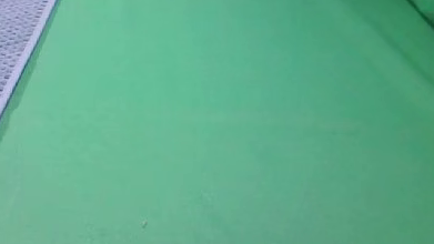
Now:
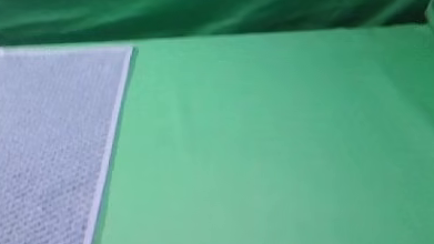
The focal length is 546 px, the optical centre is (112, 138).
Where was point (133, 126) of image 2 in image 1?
[72, 6]
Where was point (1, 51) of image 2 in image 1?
out of view
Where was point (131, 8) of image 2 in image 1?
out of view
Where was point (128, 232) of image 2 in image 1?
[54, 85]
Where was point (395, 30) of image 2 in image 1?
out of view
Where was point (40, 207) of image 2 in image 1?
out of view
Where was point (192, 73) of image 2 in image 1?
out of view
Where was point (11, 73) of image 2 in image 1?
out of view
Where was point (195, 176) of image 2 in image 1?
[132, 48]
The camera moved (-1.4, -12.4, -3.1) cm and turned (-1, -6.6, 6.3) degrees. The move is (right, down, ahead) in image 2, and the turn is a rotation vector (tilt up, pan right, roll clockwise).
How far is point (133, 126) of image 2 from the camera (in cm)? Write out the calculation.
In image 1: (72, 6)
Lens distortion: small
Without the rotation = (72, 6) rotated by (1, 6.6, -6.3) degrees = (120, -2)
Disparity in y = -2 − 126 = -128 px
Pixels from centre = -2 − 138 = -140 px
Depth = (focal length × move down − pixels from centre × move ahead) / disparity = (546 × (-12.4) − (-140) × (-3.1)) / (-128) = (-6770.4 − 434) / (-128) = -7204.4 / (-128) = 56.3 cm
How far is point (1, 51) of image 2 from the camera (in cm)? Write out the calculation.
In image 1: out of view, so can't triangulate
Depth ≈ 73.3 cm
